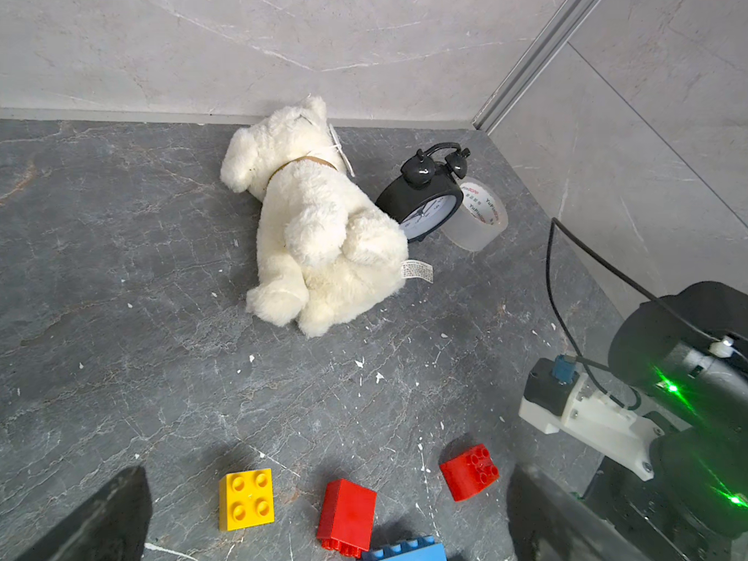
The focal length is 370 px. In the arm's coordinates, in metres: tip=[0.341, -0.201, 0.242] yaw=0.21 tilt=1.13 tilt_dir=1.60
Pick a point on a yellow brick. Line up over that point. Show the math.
Yellow brick: at (246, 490)
Spot straight below the gripper: (215, 542)
Gap right in the picture ~ 0.012 m
Gap up in the picture ~ 0.027 m
Picture right, in the arm's axes = (cos(yaw), sin(yaw)) = (cos(0.21), sin(0.21)) = (0.978, 0.208)
Picture up, in the arm's axes = (-sin(yaw), cos(yaw)) = (-0.208, 0.978)
Move = gap right * picture right + gap up * picture up = 0.012 * (0.978, 0.208) + 0.027 * (-0.208, 0.978) = (0.006, 0.029) m
Goal = tip + move = (0.341, -0.201) + (0.006, 0.029) = (0.347, -0.172) m
Distance to move = sqrt(0.006**2 + 0.029**2) = 0.030 m
Already lined up (within 0.02 m)? 0.030 >= 0.02, so no
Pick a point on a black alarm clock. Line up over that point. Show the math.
Black alarm clock: at (422, 198)
Spot straight below the gripper: (215, 542)
Gap right in the picture ~ 0.163 m
Gap up in the picture ~ 0.302 m
Picture right, in the arm's axes = (cos(yaw), sin(yaw)) = (cos(0.21), sin(0.21)) = (0.978, 0.208)
Picture up, in the arm's axes = (-sin(yaw), cos(yaw)) = (-0.208, 0.978)
Move = gap right * picture right + gap up * picture up = 0.163 * (0.978, 0.208) + 0.302 * (-0.208, 0.978) = (0.097, 0.329) m
Goal = tip + move = (0.341, -0.201) + (0.097, 0.329) = (0.438, 0.128) m
Distance to move = sqrt(0.097**2 + 0.329**2) = 0.343 m
Already lined up (within 0.02 m)? 0.343 >= 0.02, so no
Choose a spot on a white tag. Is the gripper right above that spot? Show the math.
White tag: at (414, 270)
Spot straight below the gripper: (215, 542)
Gap right in the picture ~ 0.143 m
Gap up in the picture ~ 0.205 m
Picture right, in the arm's axes = (cos(yaw), sin(yaw)) = (cos(0.21), sin(0.21)) = (0.978, 0.208)
Picture up, in the arm's axes = (-sin(yaw), cos(yaw)) = (-0.208, 0.978)
Move = gap right * picture right + gap up * picture up = 0.143 * (0.978, 0.208) + 0.205 * (-0.208, 0.978) = (0.097, 0.230) m
Goal = tip + move = (0.341, -0.201) + (0.097, 0.230) = (0.438, 0.029) m
Distance to move = sqrt(0.097**2 + 0.230**2) = 0.250 m
Lined up (within 0.02 m)? 0.250 >= 0.02, so no
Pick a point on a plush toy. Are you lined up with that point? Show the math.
Plush toy: at (330, 244)
Spot straight below the gripper: (215, 542)
Gap right in the picture ~ 0.042 m
Gap up in the picture ~ 0.178 m
Picture right, in the arm's axes = (cos(yaw), sin(yaw)) = (cos(0.21), sin(0.21)) = (0.978, 0.208)
Picture up, in the arm's axes = (-sin(yaw), cos(yaw)) = (-0.208, 0.978)
Move = gap right * picture right + gap up * picture up = 0.042 * (0.978, 0.208) + 0.178 * (-0.208, 0.978) = (0.004, 0.183) m
Goal = tip + move = (0.341, -0.201) + (0.004, 0.183) = (0.345, -0.018) m
Distance to move = sqrt(0.004**2 + 0.183**2) = 0.183 m
Lined up (within 0.02 m)? 0.183 >= 0.02, so no
